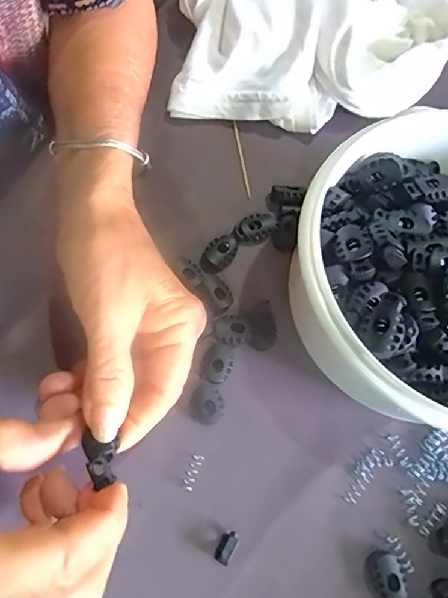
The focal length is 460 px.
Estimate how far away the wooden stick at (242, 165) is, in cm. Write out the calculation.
Edges: (233, 120), (249, 199)
Real size ~ 5.5 cm
Size in the image = sqrt((249 - 233)**2 + (199 - 120)**2) = 81 px
Depth = focal length * real size / size in the image = 460 * 5.5 / 81 = 31.2 cm
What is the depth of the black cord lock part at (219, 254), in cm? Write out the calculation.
Edges: (235, 238), (203, 270)
Real size ~ 2.8 cm
Size in the image = sqrt((235 - 203)**2 + (270 - 238)**2) = 45 px
Depth = focal length * real size / size in the image = 460 * 2.8 / 45 = 28.6 cm
